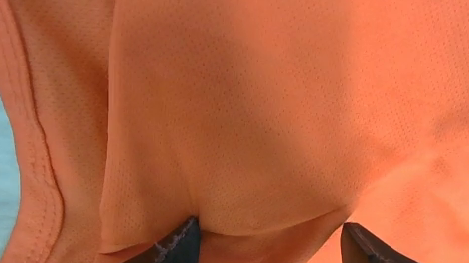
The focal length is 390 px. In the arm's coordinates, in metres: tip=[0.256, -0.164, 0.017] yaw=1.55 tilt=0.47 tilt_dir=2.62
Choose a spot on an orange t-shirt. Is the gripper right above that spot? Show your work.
Orange t-shirt: at (276, 91)
Going straight down, the gripper lands at: (272, 230)
Offset right in the image: about 0.002 m
Offset up in the image: about 0.053 m
Image right, in the arm's axes = (cos(yaw), sin(yaw)) = (cos(1.55), sin(1.55)) = (0.021, 1.000)
Image up, in the arm's axes = (-sin(yaw), cos(yaw)) = (-1.000, 0.021)
Move = offset right * image right + offset up * image up = 0.002 * (0.021, 1.000) + 0.053 * (-1.000, 0.021) = (-0.053, 0.003) m
Goal = tip + move = (0.256, -0.164) + (-0.053, 0.003) = (0.203, -0.161) m
Distance to move = sqrt((-0.053)^2 + 0.003^2) = 0.053 m
Lined up (within 0.02 m)? 0.053 >= 0.02, so no
